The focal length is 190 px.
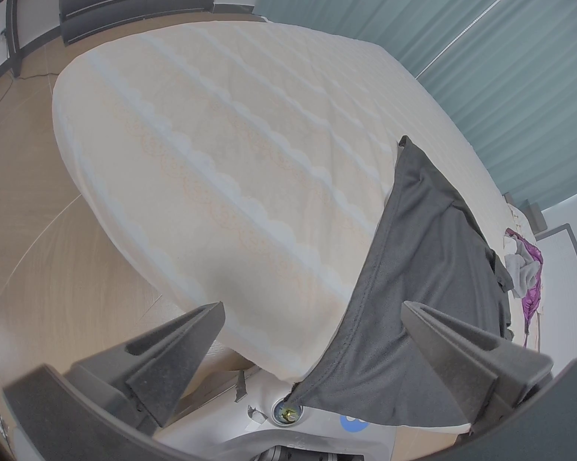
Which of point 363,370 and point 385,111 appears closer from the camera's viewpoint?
point 363,370

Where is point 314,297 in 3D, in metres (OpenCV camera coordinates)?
(0.020, 0.054, 0.150)

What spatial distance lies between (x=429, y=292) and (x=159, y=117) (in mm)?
344

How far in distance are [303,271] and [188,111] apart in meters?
0.179

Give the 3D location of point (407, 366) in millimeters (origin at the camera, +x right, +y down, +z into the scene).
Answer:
(118, 145, 155)

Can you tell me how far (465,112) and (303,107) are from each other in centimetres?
161.0

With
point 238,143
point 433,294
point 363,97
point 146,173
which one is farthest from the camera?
point 363,97

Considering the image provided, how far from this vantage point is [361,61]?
1.405 feet

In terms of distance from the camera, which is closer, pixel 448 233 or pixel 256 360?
pixel 256 360

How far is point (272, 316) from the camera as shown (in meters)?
0.137

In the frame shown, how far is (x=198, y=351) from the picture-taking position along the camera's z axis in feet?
0.251

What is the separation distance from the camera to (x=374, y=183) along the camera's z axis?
0.221 m

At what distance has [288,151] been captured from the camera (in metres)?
0.183

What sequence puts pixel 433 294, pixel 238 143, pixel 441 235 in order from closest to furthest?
1. pixel 238 143
2. pixel 433 294
3. pixel 441 235

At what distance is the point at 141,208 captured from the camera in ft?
0.403

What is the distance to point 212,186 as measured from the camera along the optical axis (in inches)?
5.71

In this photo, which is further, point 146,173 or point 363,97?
point 363,97

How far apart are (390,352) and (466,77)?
171.5cm

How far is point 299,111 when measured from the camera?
211mm

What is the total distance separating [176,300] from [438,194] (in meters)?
0.397

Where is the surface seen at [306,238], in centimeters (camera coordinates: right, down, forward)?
(1.5, 0.6, 16.1)

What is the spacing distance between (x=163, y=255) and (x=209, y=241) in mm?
34

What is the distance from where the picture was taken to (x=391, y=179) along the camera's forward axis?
0.787 feet
